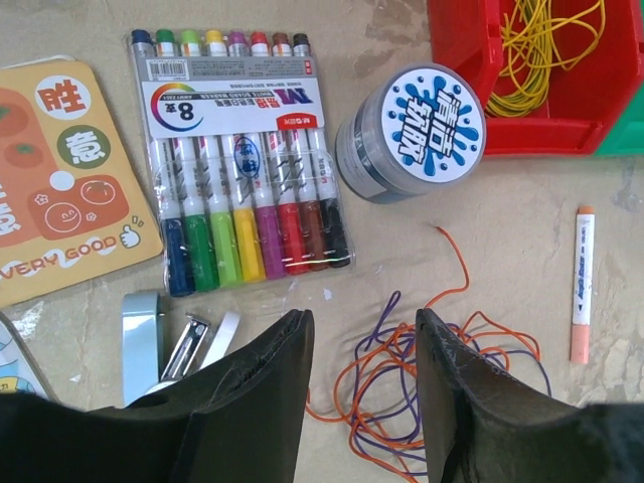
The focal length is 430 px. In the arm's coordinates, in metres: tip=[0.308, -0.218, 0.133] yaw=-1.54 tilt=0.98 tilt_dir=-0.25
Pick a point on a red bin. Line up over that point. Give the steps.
Red bin: at (555, 136)
Spot straight below the gripper: (295, 304)
Offset right in the picture ≈ 0.162 m
Offset up in the picture ≈ 0.112 m
Picture right, in the arm's axes = (cos(yaw), sin(yaw)) = (cos(-1.54), sin(-1.54)) = (0.031, -1.000)
Picture up, in the arm's axes = (-sin(yaw), cos(yaw)) = (1.000, 0.031)
Move = offset right × picture right + offset up × picture up = 0.162 × (0.031, -1.000) + 0.112 × (1.000, 0.031) = (0.117, -0.159) m
Goal = tip + move = (0.308, -0.218) + (0.117, -0.159) = (0.425, -0.377) m
Length of the move = √(0.117² + (-0.159)²) = 0.197 m
Lined up already (within 0.02 m)? 0.197 ≥ 0.02, so no
